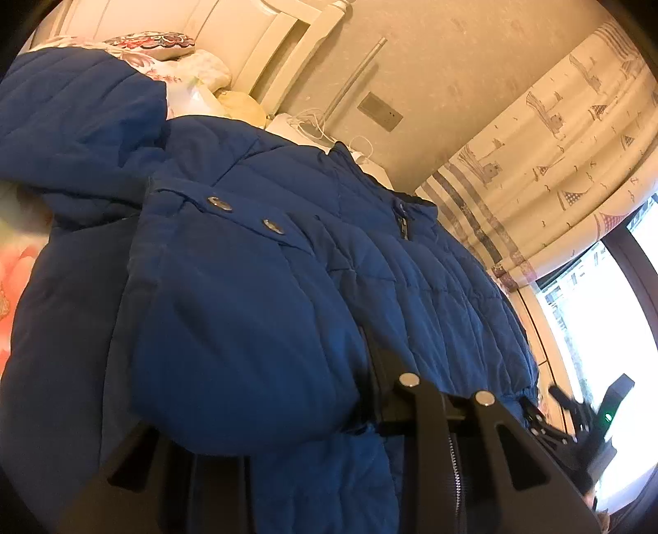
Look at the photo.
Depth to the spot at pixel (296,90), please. Roughly 785 millimeters.
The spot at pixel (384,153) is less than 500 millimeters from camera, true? No.
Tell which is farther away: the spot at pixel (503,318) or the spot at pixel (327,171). The spot at pixel (327,171).
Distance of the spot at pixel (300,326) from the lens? Roughly 84 millimeters.
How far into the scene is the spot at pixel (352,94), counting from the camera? Roughly 805 millimeters.
